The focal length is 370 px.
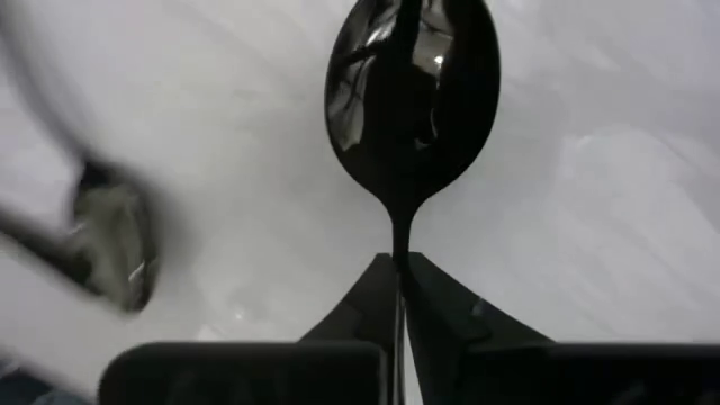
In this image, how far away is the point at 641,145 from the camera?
11.6 cm

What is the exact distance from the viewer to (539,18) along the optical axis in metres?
0.105

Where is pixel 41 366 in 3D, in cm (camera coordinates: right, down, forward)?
(-16.5, 8.3, 18.5)

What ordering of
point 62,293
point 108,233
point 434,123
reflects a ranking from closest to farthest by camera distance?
point 434,123
point 108,233
point 62,293

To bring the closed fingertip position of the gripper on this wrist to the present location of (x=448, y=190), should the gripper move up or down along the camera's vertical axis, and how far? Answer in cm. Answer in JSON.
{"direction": "up", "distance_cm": 2.3}

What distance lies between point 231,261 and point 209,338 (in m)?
0.045

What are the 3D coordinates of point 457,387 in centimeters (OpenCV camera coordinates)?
(1.6, 3.1, 6.2)

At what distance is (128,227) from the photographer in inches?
5.02

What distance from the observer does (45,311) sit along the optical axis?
170 mm

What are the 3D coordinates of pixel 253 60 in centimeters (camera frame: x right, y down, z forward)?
(-3.5, -4.7, 11.7)

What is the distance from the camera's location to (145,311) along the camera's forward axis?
0.164 metres

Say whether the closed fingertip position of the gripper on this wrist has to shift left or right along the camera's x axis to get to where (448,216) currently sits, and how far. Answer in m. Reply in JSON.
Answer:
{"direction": "right", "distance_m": 0.021}

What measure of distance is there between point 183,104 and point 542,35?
0.117m

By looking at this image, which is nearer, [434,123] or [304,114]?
[434,123]

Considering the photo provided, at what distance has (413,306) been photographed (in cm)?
8.9

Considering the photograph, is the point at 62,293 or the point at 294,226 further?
the point at 62,293

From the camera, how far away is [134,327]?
169 mm

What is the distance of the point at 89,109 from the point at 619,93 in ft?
0.582

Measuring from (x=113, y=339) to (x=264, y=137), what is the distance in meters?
0.131

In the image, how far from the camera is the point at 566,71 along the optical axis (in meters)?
0.109

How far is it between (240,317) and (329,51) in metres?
0.117

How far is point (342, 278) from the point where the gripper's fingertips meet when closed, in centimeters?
4.3

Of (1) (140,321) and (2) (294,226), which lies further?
(1) (140,321)

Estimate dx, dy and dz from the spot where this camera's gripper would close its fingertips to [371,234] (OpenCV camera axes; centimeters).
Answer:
(-0.7, -0.7, 2.8)

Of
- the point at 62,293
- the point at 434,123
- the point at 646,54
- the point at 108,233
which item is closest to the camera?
the point at 434,123

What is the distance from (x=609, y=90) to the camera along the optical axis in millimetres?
110

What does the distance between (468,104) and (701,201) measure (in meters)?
0.101
